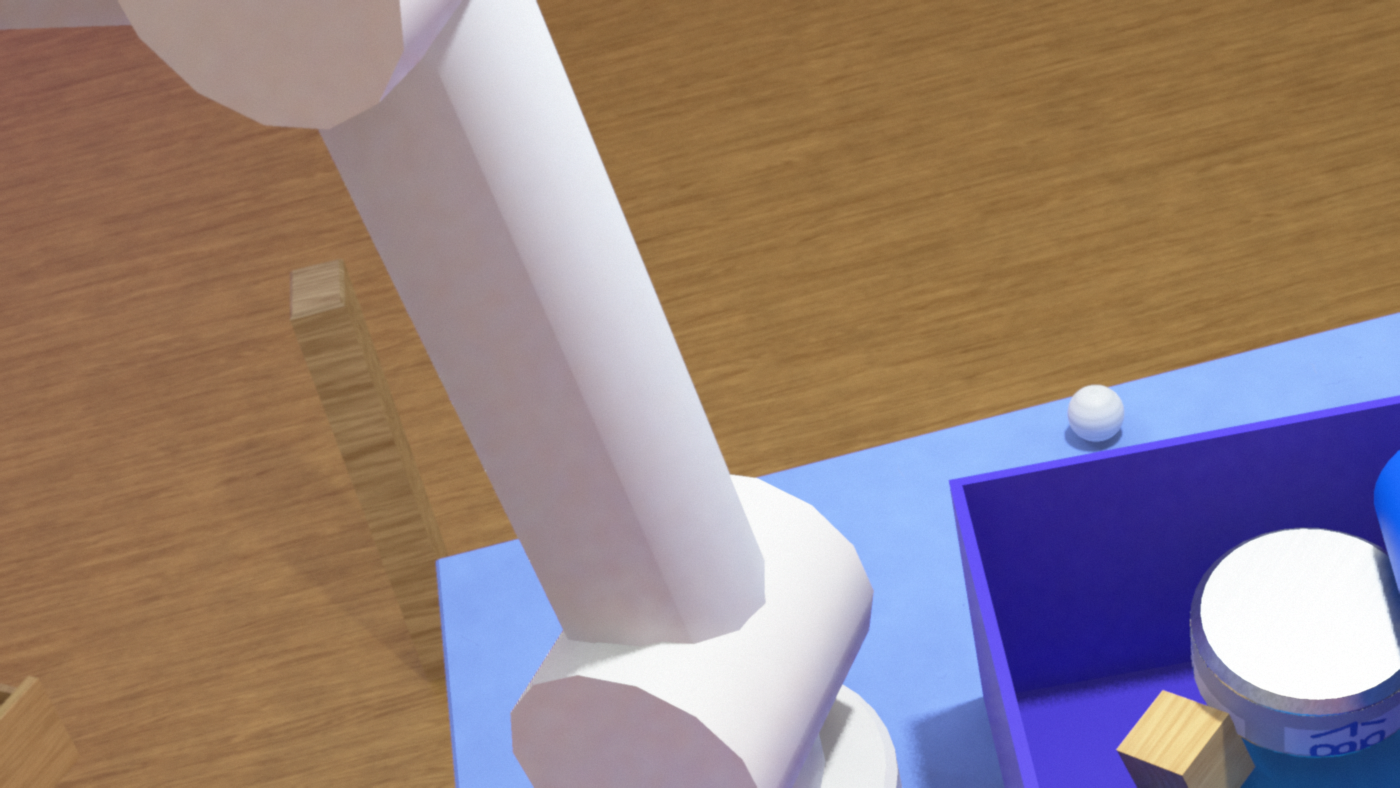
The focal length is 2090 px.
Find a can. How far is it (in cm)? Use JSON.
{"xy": [1301, 642], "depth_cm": 75.0}
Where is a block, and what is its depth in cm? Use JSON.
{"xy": [1185, 747], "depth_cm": 75.6}
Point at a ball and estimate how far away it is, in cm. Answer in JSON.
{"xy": [1095, 413], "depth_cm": 97.7}
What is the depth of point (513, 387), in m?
0.670
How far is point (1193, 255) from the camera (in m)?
2.698
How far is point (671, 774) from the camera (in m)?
0.738
